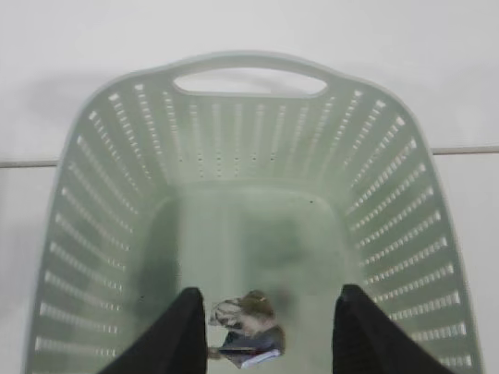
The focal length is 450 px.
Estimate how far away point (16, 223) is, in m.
0.252
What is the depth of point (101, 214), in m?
0.213
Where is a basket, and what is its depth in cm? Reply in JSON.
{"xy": [253, 138], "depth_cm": 23.8}
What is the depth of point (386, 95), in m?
0.204
